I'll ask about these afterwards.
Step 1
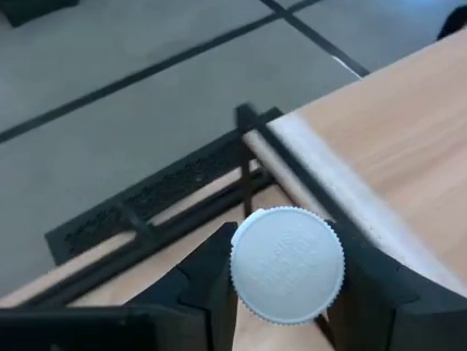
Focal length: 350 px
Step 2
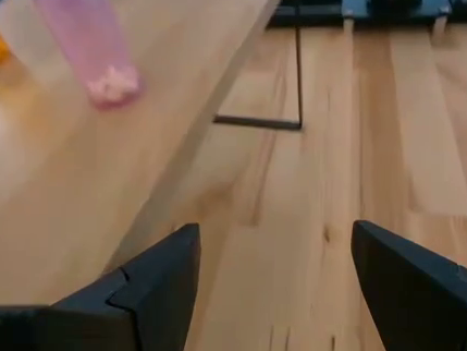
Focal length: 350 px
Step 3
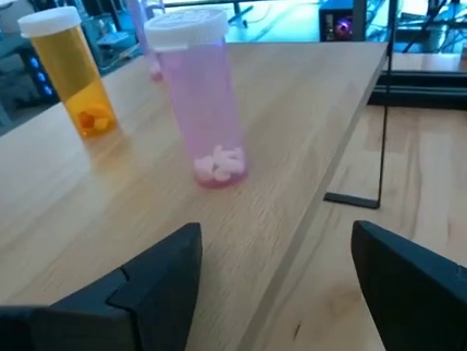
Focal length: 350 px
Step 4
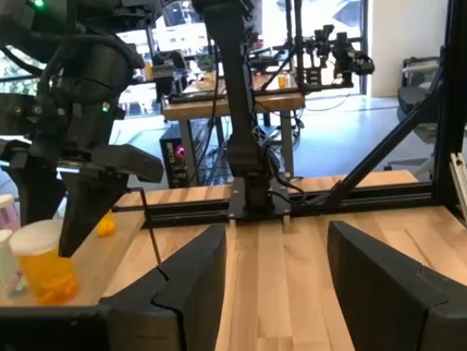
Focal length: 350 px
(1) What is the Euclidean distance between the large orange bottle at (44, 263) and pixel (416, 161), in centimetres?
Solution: about 282.9 cm
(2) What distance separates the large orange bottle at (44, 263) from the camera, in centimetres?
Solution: about 31.0 cm
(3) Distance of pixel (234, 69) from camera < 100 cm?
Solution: yes
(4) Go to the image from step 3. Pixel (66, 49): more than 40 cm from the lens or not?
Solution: no
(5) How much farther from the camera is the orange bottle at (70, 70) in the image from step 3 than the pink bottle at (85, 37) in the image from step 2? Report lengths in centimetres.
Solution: 5.2 cm
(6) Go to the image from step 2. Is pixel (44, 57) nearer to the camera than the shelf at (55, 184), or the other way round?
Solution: the shelf at (55, 184)
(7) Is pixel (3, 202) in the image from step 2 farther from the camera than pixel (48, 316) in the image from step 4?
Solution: yes
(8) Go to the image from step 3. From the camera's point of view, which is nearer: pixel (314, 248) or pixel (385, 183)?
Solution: pixel (314, 248)
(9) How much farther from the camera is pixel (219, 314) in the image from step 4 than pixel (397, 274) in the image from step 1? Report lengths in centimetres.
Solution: 2.3 cm
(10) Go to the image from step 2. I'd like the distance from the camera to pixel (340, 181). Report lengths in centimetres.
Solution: about 28.9 cm
